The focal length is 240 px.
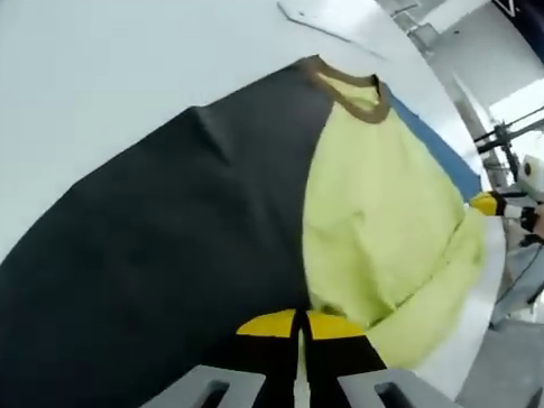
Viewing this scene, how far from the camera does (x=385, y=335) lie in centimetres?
14.0

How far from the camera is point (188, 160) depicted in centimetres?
12.4

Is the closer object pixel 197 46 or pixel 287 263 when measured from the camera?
pixel 287 263

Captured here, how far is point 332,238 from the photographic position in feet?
0.477

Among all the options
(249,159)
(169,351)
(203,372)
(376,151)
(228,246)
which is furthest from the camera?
(376,151)

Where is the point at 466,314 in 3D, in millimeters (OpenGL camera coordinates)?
(275, -160, -228)

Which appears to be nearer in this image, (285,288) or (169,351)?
(169,351)

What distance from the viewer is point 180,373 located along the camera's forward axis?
0.086 metres

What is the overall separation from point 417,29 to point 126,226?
4015 millimetres

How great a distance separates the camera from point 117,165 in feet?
0.347

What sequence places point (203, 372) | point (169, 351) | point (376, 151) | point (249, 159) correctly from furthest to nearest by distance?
point (376, 151), point (249, 159), point (169, 351), point (203, 372)

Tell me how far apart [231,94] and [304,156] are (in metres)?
0.069

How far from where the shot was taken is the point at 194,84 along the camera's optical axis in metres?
0.146

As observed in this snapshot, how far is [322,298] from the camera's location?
0.406ft

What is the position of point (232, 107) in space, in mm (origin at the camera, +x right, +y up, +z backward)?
(-28, 65, -150)

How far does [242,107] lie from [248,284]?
4.49 inches

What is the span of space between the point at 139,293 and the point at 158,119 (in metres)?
0.098

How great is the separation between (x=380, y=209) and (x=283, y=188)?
0.298 ft

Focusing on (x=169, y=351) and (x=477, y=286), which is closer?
(x=169, y=351)

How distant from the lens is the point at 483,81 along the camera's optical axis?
8.372ft

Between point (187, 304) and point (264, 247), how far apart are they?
5.1cm

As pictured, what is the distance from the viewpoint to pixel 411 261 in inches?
6.95

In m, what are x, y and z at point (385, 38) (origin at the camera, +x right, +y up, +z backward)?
(0.269, 0.423, -0.440)
